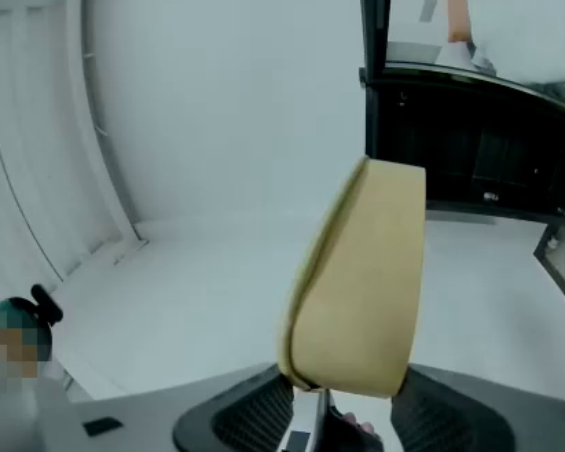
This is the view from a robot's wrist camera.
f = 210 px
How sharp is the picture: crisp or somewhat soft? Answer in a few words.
Somewhat soft and blurry
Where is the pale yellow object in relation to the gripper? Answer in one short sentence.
It is held between the gripper's two dark fingers.
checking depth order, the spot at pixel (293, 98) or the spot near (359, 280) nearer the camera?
The spot near (359, 280)
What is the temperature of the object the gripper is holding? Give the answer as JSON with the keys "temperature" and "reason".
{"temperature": null, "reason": "can't be told from a photo"}
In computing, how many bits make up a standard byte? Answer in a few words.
Eight bits
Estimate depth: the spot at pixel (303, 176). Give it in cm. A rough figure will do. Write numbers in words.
One hundred four centimetres
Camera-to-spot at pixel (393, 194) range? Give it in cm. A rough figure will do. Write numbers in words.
Ten centimetres
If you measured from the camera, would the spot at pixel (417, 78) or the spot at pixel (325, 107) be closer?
The spot at pixel (417, 78)
